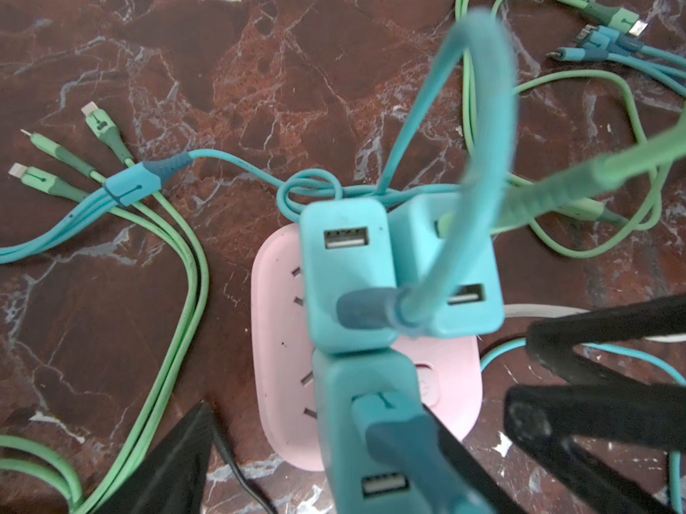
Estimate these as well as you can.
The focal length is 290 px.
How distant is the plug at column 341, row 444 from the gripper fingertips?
about 23 millimeters
